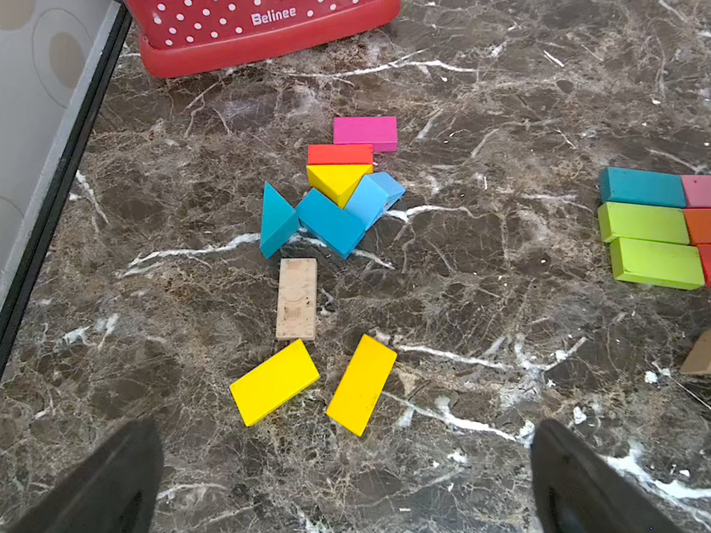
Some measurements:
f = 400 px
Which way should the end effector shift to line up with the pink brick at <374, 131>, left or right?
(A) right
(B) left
A
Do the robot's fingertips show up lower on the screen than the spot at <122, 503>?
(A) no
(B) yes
A
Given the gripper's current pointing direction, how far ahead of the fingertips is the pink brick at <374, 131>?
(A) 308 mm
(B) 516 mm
A
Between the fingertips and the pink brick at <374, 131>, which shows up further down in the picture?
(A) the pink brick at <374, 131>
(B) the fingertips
B
